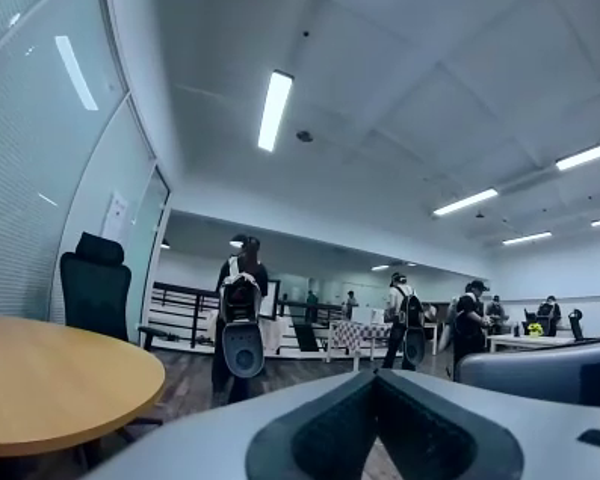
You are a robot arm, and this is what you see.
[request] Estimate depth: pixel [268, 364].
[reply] About 3.17 m.
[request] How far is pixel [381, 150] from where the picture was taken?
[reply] About 3.51 m.
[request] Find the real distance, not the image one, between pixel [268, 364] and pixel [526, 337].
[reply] About 3.42 m.
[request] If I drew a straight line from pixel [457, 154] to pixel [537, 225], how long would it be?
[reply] About 3.10 m.
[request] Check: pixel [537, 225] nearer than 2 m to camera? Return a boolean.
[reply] False
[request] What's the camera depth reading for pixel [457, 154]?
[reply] About 2.97 m.
